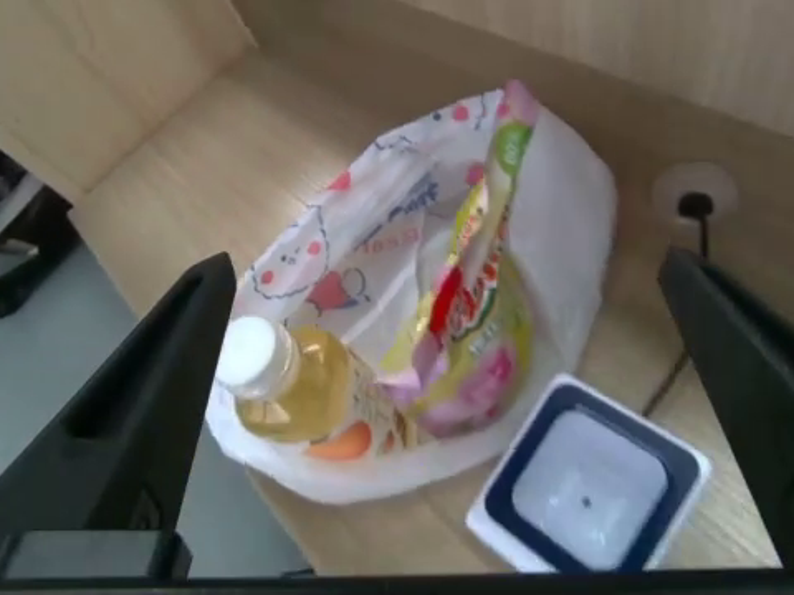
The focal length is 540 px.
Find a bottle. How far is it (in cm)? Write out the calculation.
Location: (313, 405)
Endpoints: (294, 447), (335, 337)
Span in pixels = √((335 - 294)² + (447 - 337)²) = 117 px
True span ≈ 6.5 cm
Distance from the camera = focal length · true span / span in pixels = 540 · 6.5 / 117 = 30.0 cm
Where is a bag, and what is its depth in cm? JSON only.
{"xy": [343, 278], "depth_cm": 44.1}
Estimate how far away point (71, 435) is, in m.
0.076
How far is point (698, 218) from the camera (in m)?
0.400
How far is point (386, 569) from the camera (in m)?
0.348
